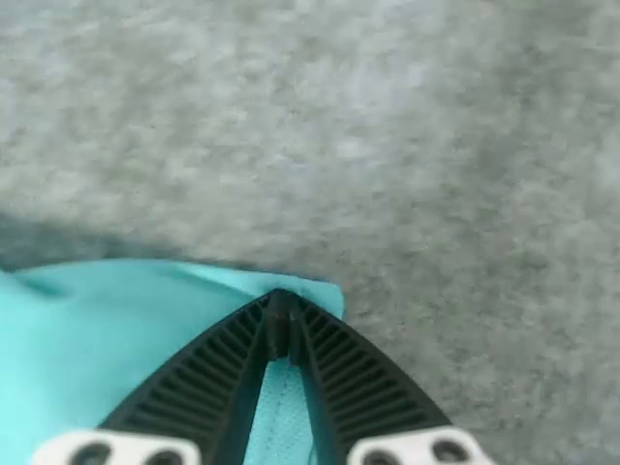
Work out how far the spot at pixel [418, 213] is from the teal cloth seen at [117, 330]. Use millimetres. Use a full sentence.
The segment joining the spot at pixel [418, 213] and the teal cloth seen at [117, 330] has a length of 88 millimetres.
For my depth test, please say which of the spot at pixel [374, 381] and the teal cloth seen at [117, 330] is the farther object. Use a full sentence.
Between the spot at pixel [374, 381] and the teal cloth seen at [117, 330], the object deeper in the scene is the teal cloth seen at [117, 330].
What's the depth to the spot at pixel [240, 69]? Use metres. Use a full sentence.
Along the camera's viewing axis, the spot at pixel [240, 69] is 0.117 metres out.
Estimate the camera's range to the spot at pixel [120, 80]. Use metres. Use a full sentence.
Measured from the camera, the spot at pixel [120, 80] is 0.114 metres away.
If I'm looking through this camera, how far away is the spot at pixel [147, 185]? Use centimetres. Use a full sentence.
Relative to the camera, the spot at pixel [147, 185] sits at a depth of 11.8 centimetres.
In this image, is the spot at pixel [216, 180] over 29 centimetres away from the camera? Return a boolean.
false
